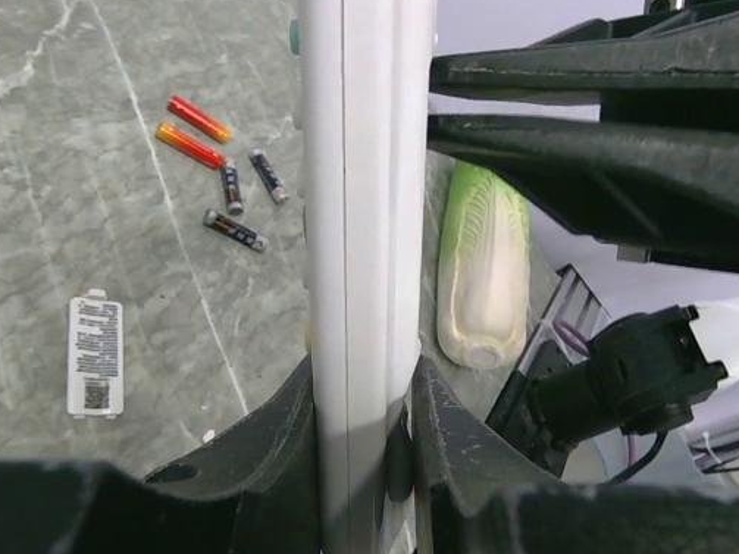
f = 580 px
Input: Okay, the point at (551, 362) versus the point at (628, 346): which one's closer to the camera?
Output: The point at (628, 346)
Input: Which sits further from the lens, the point at (415, 204) or the point at (226, 316)?
Output: The point at (226, 316)
Input: Camera-to-point at (184, 128) range?
Output: ~0.394 m
Input: From this vantage point, how far off is the point at (131, 156)?
Output: ~0.353 m
Input: How far is the point at (526, 69) from me, looking through this camera?
Output: ~0.112 m
Input: Please compute the straight-line distance between the point at (551, 362) and the point at (415, 204).
Output: ~0.502 m
Input: So how far is the point at (131, 156) from the point at (226, 316)?
Output: ~0.113 m
